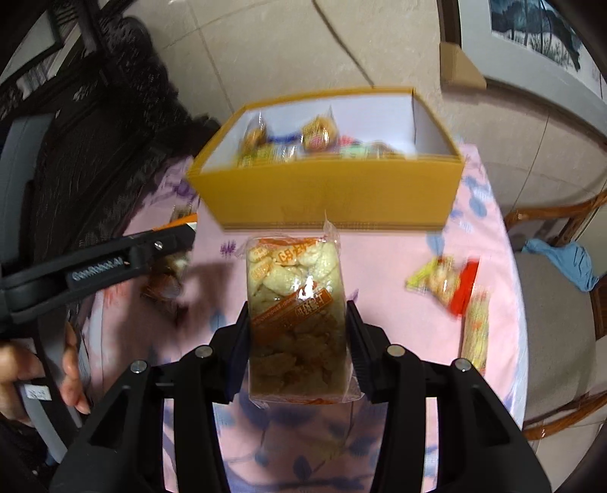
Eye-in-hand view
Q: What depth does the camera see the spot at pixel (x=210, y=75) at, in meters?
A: Depth: 0.397 meters.
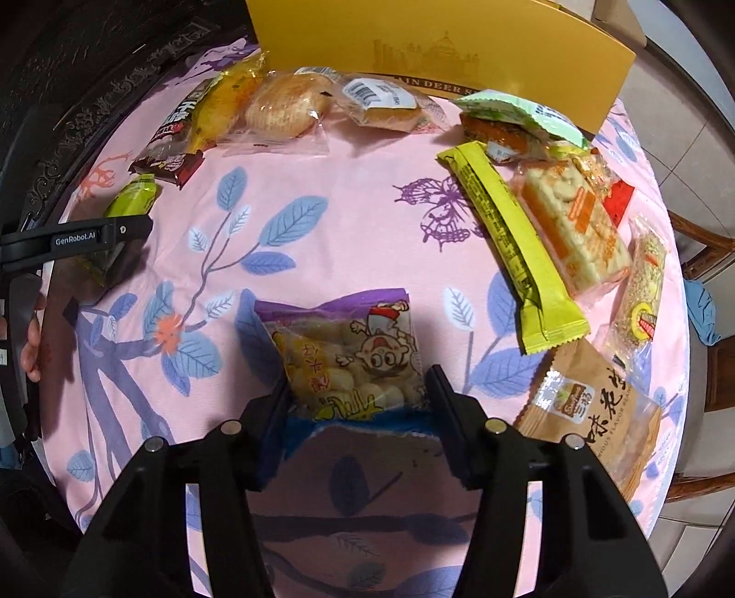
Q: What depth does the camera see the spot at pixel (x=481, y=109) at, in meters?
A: Depth: 0.133 meters.
